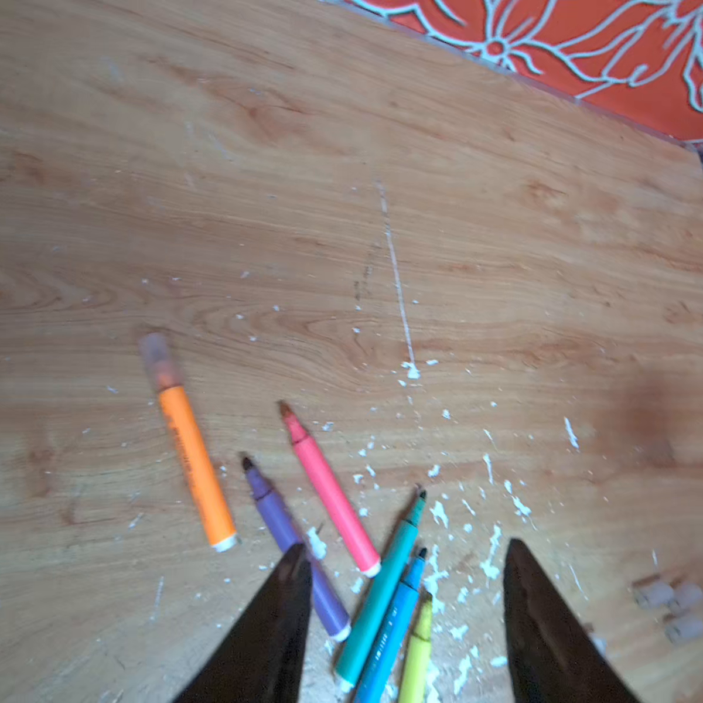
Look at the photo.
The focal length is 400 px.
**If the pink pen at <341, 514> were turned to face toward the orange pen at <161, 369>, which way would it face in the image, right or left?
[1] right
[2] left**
[2]

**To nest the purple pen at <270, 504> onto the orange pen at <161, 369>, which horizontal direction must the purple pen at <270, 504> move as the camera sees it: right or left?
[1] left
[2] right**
[1]

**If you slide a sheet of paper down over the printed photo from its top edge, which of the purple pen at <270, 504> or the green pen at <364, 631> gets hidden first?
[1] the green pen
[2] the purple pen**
[2]

